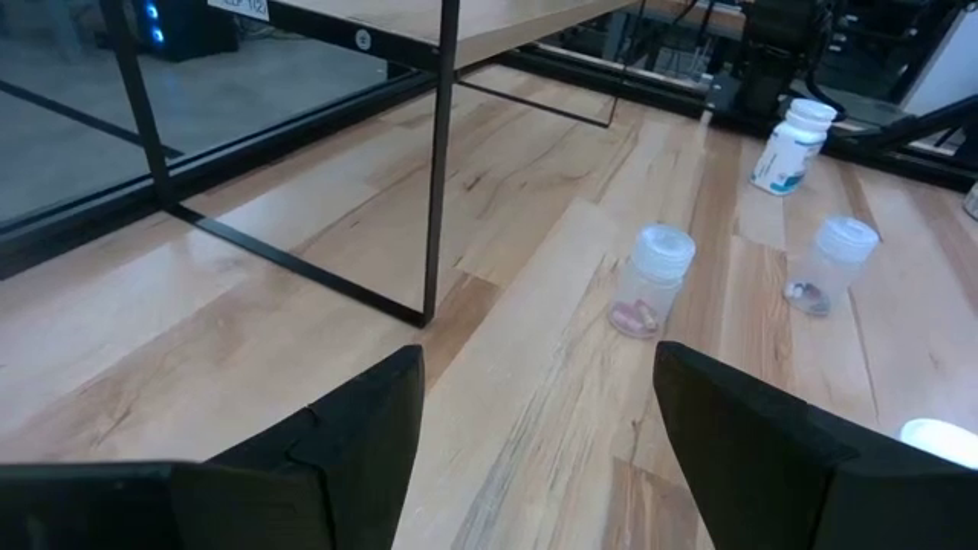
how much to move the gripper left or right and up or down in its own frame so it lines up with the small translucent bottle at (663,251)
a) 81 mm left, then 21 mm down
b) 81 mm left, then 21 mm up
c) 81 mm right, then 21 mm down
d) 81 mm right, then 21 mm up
c
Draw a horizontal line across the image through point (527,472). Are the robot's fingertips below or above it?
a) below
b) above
b
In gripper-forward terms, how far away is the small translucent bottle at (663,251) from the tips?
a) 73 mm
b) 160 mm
b
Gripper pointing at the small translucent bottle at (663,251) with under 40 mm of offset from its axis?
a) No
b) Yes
a
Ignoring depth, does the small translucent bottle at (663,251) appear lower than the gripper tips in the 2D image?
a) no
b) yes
a
